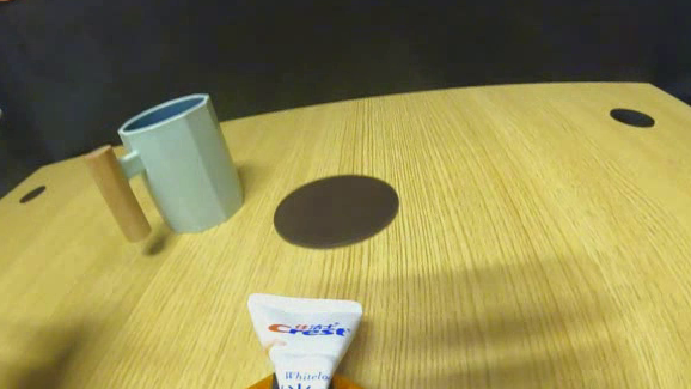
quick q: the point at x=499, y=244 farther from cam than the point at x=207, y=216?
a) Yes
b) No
b)
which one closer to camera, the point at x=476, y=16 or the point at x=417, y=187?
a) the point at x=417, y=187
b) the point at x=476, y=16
a)
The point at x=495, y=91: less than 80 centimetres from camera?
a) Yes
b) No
a)
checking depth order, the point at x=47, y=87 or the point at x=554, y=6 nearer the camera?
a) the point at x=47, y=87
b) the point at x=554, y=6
b)
